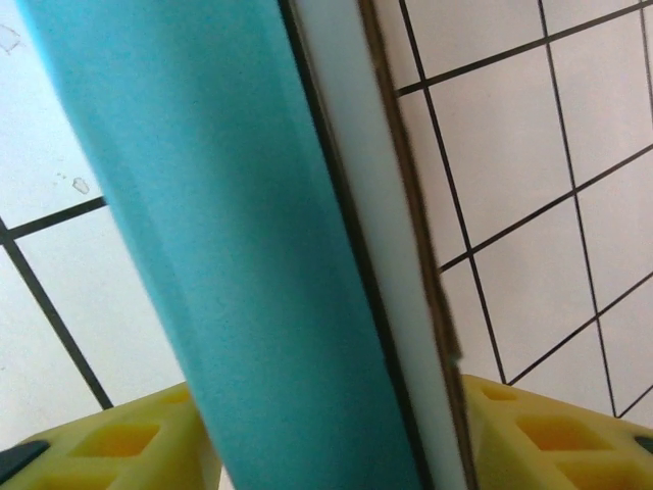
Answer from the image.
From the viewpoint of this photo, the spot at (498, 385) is 0.082 m away.
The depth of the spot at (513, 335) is 0.265 m.
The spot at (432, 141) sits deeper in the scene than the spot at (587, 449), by 0.158 m.
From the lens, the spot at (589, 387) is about 0.307 m away.
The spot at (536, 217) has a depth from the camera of 0.261 m.
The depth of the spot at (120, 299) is 0.163 m.
